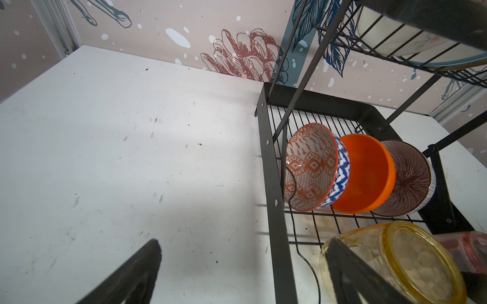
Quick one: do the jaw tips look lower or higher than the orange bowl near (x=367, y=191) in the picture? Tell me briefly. In the picture, the jaw tips appear lower than the orange bowl near (x=367, y=191).
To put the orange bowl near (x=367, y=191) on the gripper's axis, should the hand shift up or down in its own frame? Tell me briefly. It's down in the gripper's frame.
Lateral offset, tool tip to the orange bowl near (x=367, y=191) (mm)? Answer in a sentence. For the fingers to line up with the orange bowl near (x=367, y=191), the hand should shift 171 mm right.
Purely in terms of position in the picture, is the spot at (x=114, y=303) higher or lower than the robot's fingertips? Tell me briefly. The spot at (x=114, y=303) is lower in the picture.
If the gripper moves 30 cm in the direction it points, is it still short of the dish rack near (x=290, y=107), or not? Nope
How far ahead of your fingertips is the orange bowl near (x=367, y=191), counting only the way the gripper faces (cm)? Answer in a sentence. The approach-axis offset between the TCP and the orange bowl near (x=367, y=191) is 11.8 cm.
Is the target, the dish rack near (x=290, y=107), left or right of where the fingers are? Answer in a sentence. To grasp the dish rack near (x=290, y=107), the jaws have to slide right.
